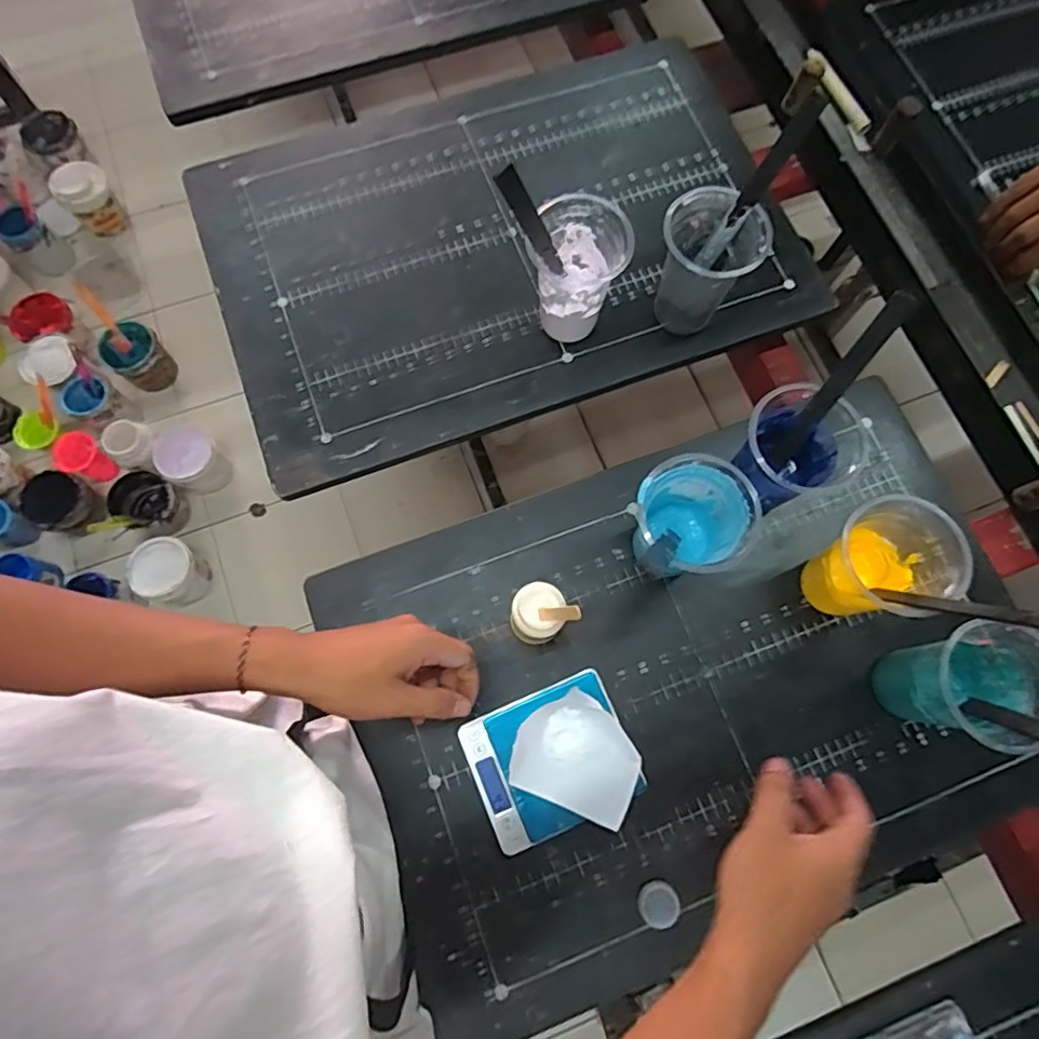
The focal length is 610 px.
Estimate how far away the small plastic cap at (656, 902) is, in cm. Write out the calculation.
Endpoints: (659, 880), (659, 931)
True size: about 4.0 cm
Size in pixels = 931 - 880 = 51 px
Distance from the camera = focal length * true size / size in pixels = 610 * 4.0 / 51 = 47.8 cm
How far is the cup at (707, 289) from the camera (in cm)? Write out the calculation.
Endpoints: (699, 186), (698, 332)
True size: about 13.5 cm
Size in pixels = sqrt((699 - 698)^2 + (332 - 186)^2) = 146 px
Distance from the camera = focal length * true size / size in pixels = 610 * 13.5 / 146 = 56.4 cm
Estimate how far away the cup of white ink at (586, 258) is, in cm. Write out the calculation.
Endpoints: (575, 192), (575, 343)
True size: about 14.1 cm
Size in pixels = 343 - 192 = 151 px
Distance from the camera = focal length * true size / size in pixels = 610 * 14.1 / 151 = 57.0 cm
